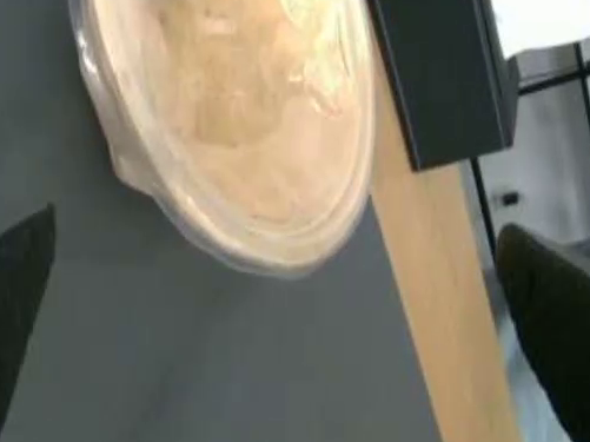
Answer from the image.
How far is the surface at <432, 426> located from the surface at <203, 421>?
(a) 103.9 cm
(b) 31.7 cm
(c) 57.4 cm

(b)

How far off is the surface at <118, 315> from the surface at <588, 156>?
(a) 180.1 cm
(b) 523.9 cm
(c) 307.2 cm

(c)

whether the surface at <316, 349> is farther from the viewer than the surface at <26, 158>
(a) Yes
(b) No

(a)

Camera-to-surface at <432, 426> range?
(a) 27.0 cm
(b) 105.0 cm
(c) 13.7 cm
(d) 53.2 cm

(d)

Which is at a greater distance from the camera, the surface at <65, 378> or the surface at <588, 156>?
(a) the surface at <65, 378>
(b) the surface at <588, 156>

(b)

